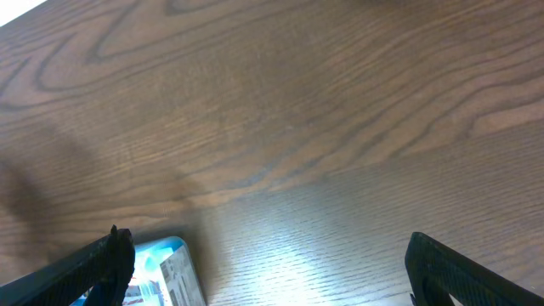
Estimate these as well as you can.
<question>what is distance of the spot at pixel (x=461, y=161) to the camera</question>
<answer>Approx. 27.9 centimeters</answer>
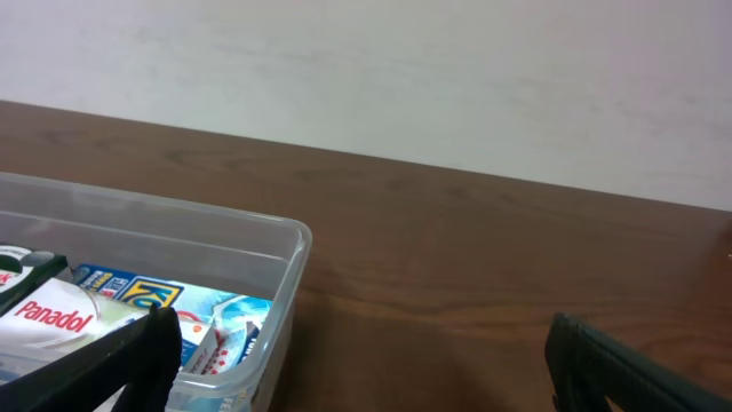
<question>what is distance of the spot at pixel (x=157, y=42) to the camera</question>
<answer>Approx. 57.7 centimeters</answer>
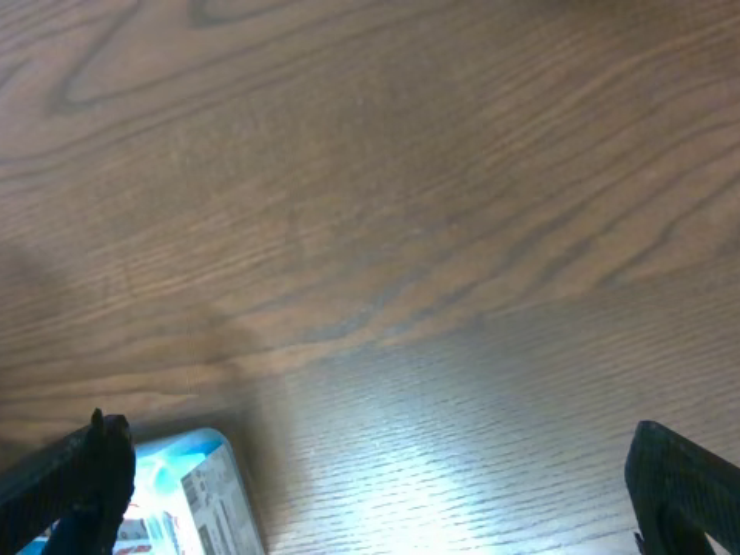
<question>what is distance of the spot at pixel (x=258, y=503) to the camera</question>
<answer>Approx. 36.0 centimeters</answer>
